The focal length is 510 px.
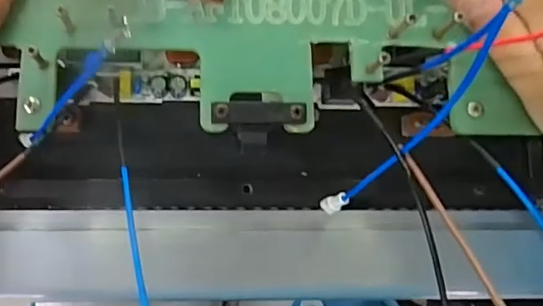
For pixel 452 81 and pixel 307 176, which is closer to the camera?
pixel 452 81

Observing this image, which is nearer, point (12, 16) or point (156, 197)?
point (12, 16)

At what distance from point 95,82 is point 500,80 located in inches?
8.28

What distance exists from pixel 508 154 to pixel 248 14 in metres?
0.17

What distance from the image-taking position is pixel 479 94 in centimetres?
26.7

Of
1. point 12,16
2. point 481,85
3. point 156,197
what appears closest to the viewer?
point 12,16

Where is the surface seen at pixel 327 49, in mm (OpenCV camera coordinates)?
(29, -57, 283)

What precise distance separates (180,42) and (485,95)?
15.1cm

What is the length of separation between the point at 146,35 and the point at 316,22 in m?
0.08

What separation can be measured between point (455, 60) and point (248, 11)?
4.14 inches

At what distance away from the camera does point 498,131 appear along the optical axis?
266 mm

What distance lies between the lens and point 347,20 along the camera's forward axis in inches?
10.23

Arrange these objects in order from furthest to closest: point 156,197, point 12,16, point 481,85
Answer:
point 156,197 → point 481,85 → point 12,16

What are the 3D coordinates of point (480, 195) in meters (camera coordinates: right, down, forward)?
(0.114, 0.023, 0.307)

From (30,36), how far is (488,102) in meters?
0.23

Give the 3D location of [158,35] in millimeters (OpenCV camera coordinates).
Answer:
(-56, -58, 243)

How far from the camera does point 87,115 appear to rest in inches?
11.08

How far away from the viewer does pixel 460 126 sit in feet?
0.87

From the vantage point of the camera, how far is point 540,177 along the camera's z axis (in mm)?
313

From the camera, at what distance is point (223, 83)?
246 millimetres

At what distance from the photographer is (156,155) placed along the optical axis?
0.29m

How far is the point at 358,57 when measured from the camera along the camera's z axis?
0.855ft

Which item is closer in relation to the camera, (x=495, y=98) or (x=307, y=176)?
(x=495, y=98)
